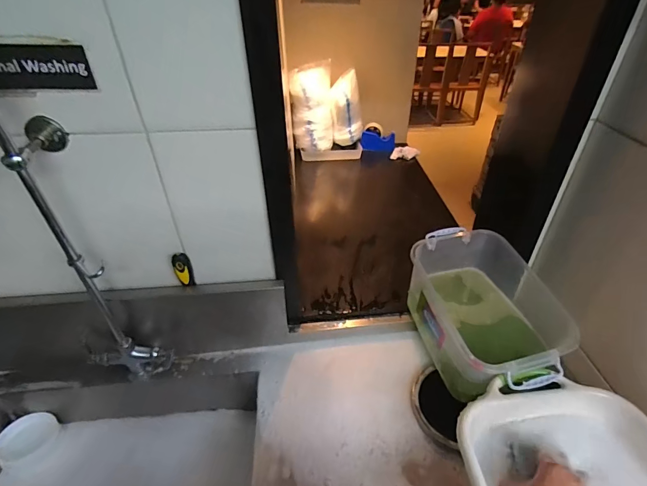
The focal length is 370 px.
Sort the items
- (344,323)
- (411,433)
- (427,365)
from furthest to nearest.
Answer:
(344,323)
(427,365)
(411,433)

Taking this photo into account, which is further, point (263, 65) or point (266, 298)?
point (266, 298)

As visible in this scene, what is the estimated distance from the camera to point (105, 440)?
89.1cm

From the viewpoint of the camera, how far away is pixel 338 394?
0.811 meters

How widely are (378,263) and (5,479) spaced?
98.5 cm

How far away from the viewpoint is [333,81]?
5.143ft

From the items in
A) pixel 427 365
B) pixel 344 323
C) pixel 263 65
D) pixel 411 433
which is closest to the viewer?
pixel 263 65

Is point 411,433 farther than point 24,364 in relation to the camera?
No

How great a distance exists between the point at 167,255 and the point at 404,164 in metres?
1.174

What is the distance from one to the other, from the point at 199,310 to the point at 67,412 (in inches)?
16.57

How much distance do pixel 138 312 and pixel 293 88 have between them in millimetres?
1041

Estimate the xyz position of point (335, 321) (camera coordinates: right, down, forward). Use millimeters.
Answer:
(32, 198, 926)

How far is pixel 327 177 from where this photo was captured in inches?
68.67

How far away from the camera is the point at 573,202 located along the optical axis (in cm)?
74.6

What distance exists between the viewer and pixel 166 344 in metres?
0.878

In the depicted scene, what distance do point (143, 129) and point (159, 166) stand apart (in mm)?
73

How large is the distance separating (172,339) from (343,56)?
1275 mm

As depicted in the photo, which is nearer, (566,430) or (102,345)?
(566,430)

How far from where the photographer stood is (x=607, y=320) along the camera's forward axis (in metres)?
0.684

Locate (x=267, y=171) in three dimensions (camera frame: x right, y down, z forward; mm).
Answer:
(-99, -129, 671)

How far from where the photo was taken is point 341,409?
78.4cm

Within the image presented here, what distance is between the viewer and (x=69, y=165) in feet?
2.159

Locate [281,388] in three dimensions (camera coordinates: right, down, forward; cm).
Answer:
(-9.0, 32.3, 82.3)
